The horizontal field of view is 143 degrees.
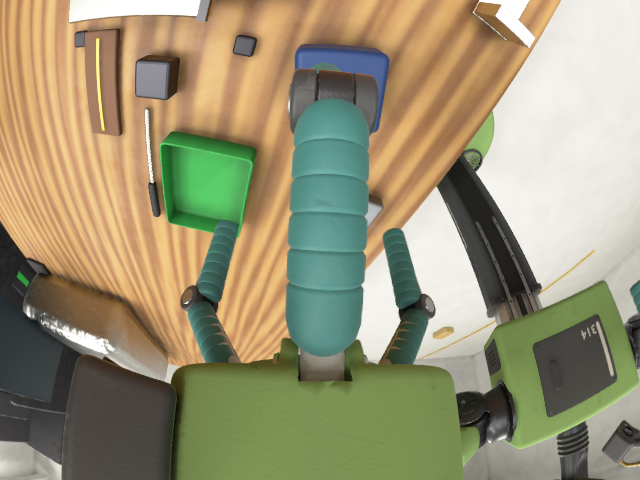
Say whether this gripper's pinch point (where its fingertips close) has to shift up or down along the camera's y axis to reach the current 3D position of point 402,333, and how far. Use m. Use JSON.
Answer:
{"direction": "down", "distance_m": 0.066}

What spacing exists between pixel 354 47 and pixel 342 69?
0.121 ft

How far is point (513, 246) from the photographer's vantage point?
572 millimetres

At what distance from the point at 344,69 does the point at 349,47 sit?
3.2 centimetres

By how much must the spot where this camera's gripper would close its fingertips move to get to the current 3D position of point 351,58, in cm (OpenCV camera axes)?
(3.2, -14.0, 6.3)

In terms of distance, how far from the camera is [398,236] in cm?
14.3

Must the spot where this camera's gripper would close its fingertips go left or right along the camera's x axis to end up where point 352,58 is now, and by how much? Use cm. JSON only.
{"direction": "right", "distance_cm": 3.2}

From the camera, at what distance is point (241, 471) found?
27 mm

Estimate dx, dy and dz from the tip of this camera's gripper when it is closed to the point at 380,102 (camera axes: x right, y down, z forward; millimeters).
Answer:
(63, -113, 98)

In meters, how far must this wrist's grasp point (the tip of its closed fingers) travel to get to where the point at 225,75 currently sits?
0.227

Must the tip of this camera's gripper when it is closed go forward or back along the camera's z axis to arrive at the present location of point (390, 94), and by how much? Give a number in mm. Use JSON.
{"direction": "forward", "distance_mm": 135}

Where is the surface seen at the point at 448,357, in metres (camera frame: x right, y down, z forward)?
(2.991, 2.735, 5.029)

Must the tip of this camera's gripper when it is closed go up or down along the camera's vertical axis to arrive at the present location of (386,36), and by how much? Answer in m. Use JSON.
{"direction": "up", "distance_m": 0.194}

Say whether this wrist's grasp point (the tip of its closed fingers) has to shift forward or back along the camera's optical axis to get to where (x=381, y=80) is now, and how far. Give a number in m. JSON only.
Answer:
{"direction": "forward", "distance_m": 0.079}

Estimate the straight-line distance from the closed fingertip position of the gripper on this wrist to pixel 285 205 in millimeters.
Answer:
283

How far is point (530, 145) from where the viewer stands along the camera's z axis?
3.457ft

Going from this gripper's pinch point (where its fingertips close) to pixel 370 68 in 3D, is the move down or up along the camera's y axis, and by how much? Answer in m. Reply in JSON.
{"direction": "up", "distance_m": 0.135}

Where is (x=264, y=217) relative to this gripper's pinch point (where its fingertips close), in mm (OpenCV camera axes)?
(-91, -13, 297)

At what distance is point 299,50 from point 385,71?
82mm

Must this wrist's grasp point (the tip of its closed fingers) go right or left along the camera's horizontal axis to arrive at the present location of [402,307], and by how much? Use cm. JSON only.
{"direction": "right", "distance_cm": 4.6}
